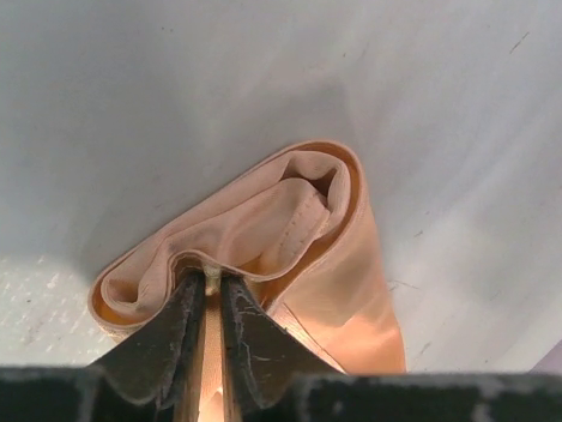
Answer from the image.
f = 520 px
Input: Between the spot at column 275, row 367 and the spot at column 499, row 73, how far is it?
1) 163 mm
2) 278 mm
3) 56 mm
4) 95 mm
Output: 1
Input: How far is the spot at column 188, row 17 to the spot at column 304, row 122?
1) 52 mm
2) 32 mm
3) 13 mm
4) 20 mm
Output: 1
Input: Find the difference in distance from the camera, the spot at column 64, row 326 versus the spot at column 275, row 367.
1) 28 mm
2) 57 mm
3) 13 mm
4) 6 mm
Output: 2
